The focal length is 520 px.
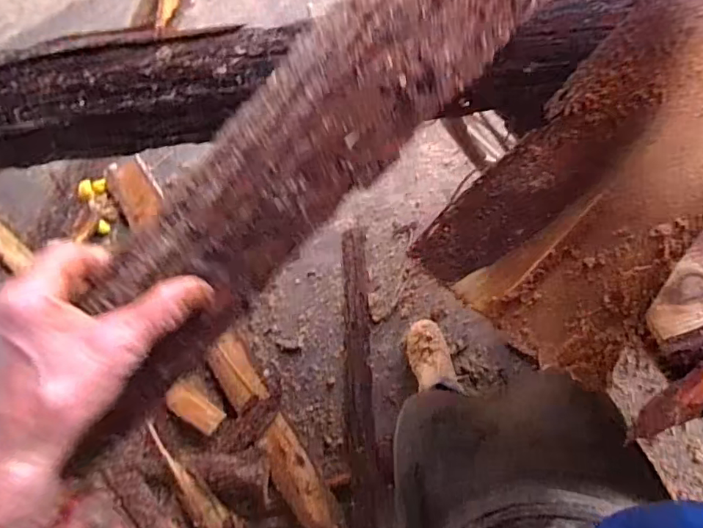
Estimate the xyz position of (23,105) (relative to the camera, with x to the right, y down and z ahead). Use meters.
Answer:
(-0.253, -0.124, 0.431)

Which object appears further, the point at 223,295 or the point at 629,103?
the point at 629,103

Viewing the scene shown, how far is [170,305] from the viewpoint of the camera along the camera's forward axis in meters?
0.31

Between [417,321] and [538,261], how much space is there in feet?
2.82

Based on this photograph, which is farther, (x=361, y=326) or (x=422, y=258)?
(x=361, y=326)

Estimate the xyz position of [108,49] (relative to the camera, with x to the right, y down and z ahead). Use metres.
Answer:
(-0.185, -0.165, 0.418)

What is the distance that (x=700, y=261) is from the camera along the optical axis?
0.44 m

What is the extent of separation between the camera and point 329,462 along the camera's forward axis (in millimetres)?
1337

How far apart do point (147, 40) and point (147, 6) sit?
1144 millimetres

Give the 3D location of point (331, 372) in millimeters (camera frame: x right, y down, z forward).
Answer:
(-48, 276, 1345)

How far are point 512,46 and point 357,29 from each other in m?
0.16

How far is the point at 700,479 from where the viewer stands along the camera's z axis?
45.29 inches

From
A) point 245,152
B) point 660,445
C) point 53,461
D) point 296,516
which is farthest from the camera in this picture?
point 296,516

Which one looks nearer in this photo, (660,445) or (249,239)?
(249,239)

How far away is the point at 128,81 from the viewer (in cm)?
42.0

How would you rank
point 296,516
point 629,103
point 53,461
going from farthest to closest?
point 296,516 > point 629,103 > point 53,461

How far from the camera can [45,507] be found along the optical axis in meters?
0.28

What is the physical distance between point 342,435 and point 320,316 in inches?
12.05

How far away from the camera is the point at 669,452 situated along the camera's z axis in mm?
1193

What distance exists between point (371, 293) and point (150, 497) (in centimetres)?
76.2

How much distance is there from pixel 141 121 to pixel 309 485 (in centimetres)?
113.5

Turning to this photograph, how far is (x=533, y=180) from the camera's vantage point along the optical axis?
1.329ft

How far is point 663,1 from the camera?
1.279 ft
